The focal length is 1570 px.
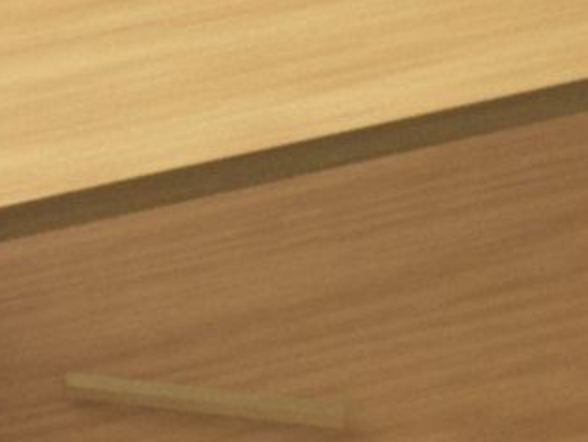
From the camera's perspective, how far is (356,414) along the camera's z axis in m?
0.440

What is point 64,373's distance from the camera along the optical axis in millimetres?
440

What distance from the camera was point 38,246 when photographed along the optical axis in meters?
0.463

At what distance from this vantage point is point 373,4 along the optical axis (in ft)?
0.783

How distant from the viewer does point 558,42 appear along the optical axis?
0.237m
